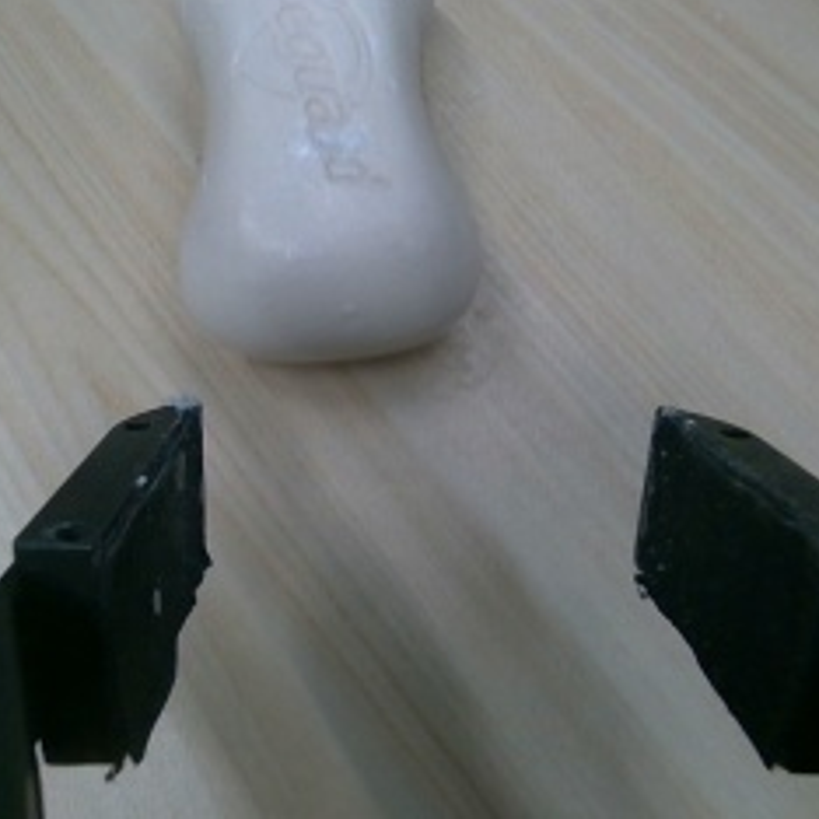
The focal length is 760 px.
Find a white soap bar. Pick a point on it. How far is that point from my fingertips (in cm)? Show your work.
Where the fingertips would meet: at (408, 442), depth ≈ 11.2 cm
White soap bar: at (330, 243), depth ≈ 11.8 cm
Ahead = object depth - fingertip depth = 11.8 - 11.2 = 0.6 cm
Right of the fingertips ≈ -1.2 cm
Down from the fingertips ≈ -3.1 cm
Straight-line distance = √(ahead² + right² + down²) = √(0.6² + (-1.2)² + (-3.1)²) = 3.4 cm
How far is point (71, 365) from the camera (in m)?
0.144
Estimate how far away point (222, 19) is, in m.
0.130
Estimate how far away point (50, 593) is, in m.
0.066
